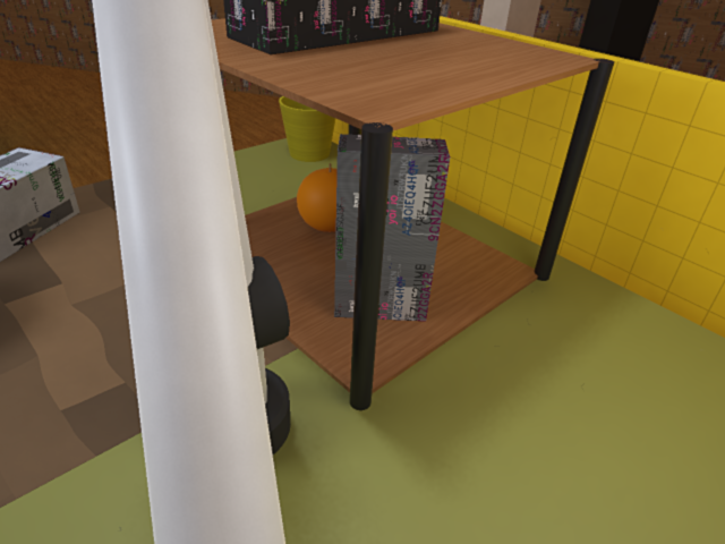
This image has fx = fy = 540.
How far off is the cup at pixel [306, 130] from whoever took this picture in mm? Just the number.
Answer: 799
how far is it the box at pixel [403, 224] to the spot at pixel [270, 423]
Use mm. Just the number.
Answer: 197
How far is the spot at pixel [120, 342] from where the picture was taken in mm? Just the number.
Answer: 490
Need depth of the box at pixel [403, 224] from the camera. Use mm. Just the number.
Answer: 463
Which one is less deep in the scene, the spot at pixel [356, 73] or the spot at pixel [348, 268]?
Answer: spot at pixel [356, 73]
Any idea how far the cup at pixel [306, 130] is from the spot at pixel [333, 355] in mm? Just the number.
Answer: 431
